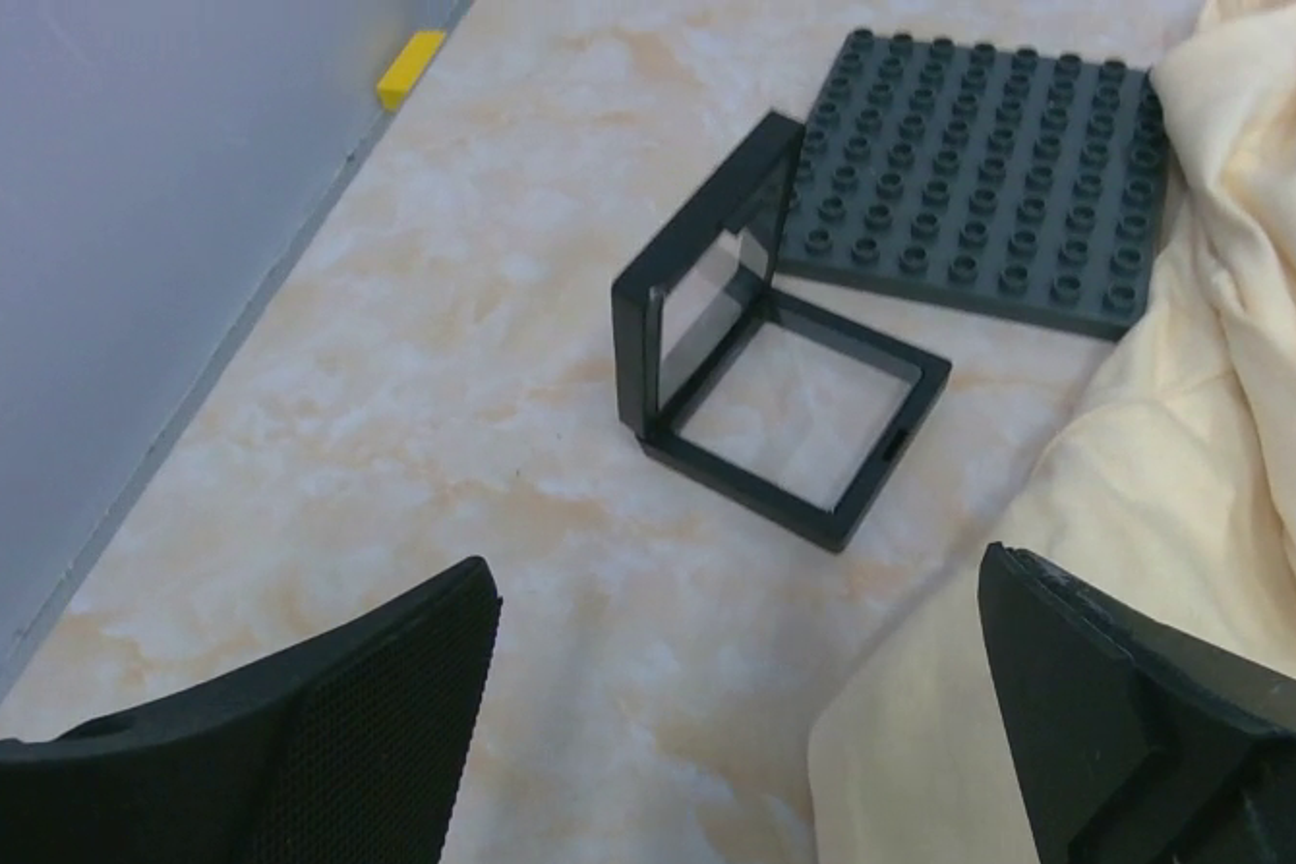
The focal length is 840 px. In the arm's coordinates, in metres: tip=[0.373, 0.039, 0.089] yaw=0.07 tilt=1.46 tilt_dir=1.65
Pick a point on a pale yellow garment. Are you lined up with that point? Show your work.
Pale yellow garment: pixel (1295, 478)
Going straight down, the gripper lands at: (771, 704)
Offset right in the image ~ 0.130 m
Offset up in the image ~ 0.043 m
Image right, in the arm's axes = (cos(yaw), sin(yaw)) = (cos(0.07), sin(0.07)) = (0.998, 0.070)
Image up, in the arm's axes = (-sin(yaw), cos(yaw)) = (-0.070, 0.998)
Move = offset right * image right + offset up * image up = 0.130 * (0.998, 0.070) + 0.043 * (-0.070, 0.998) = (0.127, 0.052) m
Target = tip + move = (0.373, 0.039) + (0.127, 0.052) = (0.500, 0.091) m
Distance to move = sqrt(0.127**2 + 0.052**2) = 0.137 m
Lined up (within 0.02 m)? 0.137 >= 0.02, so no
